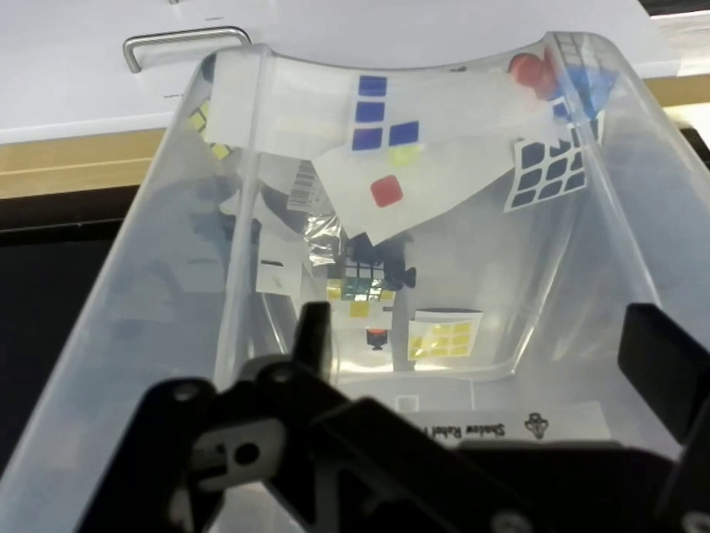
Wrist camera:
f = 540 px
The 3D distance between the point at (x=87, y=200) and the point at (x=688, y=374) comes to 0.414m.
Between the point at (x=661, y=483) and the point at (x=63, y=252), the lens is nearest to the point at (x=661, y=483).
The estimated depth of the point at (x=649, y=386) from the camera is 0.142m.
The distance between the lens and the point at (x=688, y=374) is 0.125m.
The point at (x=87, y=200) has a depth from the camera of 0.420m.
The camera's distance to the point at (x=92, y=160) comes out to 0.408m.
